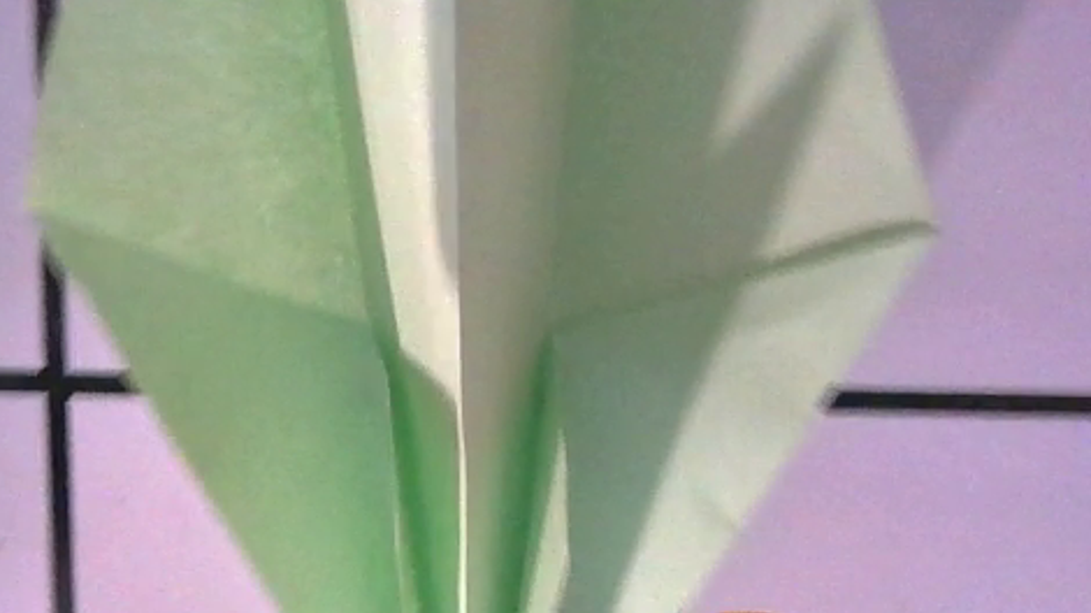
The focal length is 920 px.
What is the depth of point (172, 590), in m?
0.150
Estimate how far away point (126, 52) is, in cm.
13.7
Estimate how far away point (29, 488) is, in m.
0.148
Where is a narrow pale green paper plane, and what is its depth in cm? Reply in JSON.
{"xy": [481, 196], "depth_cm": 13.0}
